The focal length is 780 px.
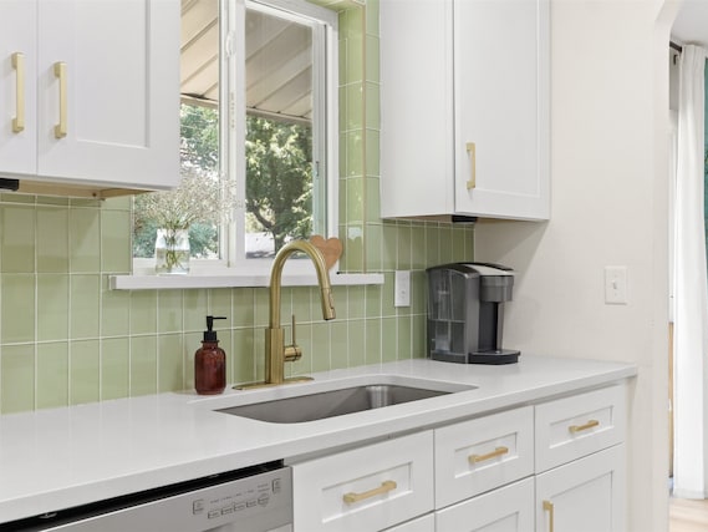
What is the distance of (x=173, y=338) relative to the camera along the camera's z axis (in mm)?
1907

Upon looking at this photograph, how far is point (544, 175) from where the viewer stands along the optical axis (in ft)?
8.66

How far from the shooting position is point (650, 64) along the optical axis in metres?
2.45

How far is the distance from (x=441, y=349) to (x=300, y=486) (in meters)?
1.22

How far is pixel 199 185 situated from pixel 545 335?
1.33 m

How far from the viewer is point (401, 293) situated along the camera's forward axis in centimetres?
255

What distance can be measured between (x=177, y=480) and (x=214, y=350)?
0.65 m

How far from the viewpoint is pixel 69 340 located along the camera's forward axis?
1703mm

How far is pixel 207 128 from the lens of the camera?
2.21m

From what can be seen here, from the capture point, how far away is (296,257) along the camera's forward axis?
244 cm

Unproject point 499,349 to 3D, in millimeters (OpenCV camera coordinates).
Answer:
(467, 268, 2497)

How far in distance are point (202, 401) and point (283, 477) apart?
484 millimetres

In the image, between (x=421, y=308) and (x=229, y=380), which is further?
(x=421, y=308)

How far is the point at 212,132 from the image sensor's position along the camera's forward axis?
7.30 feet

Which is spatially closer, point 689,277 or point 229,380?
point 229,380

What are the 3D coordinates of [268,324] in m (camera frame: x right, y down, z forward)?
(-0.23, 0.16, 2.13)

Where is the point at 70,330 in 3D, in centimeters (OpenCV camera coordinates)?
(-62, 14, 170)

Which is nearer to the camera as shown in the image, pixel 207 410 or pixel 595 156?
pixel 207 410

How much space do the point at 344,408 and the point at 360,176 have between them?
750mm

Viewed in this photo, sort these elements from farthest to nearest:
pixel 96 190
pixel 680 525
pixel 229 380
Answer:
pixel 680 525, pixel 229 380, pixel 96 190

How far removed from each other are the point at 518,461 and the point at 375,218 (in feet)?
3.00

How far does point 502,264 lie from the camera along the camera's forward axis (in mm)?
2798

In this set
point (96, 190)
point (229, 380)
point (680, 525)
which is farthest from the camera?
point (680, 525)
